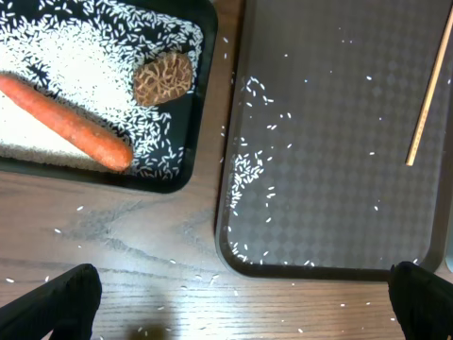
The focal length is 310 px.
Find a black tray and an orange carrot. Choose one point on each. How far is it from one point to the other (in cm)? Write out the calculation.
Black tray: pixel (360, 45), depth ≈ 36.3 cm
Orange carrot: pixel (91, 138), depth ≈ 27.3 cm
Gap in the image plane ≈ 29.9 cm
Depth gap = 36.3 - 27.3 = 9.0 cm
Distance = √(gap in the image plane² + depth gap²) = √(29.9² + 9.0²) = 31.2 cm
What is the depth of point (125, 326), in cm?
31.5
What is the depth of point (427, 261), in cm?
39.7
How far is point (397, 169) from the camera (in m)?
0.381
